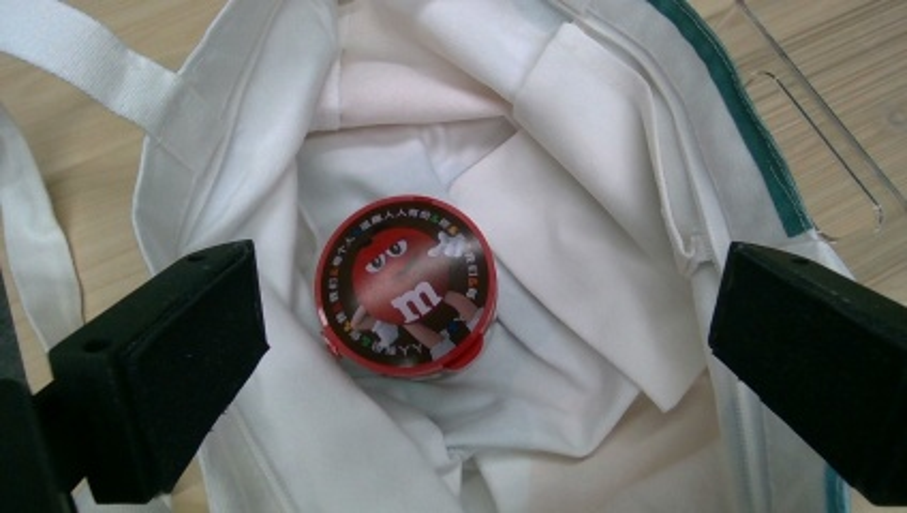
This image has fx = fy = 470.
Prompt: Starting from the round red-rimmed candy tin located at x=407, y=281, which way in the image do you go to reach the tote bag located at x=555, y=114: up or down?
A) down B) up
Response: B)

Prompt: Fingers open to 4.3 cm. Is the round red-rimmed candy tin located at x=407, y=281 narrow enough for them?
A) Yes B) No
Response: B)

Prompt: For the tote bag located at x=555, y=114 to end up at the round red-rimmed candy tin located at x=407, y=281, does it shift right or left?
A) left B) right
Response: A)

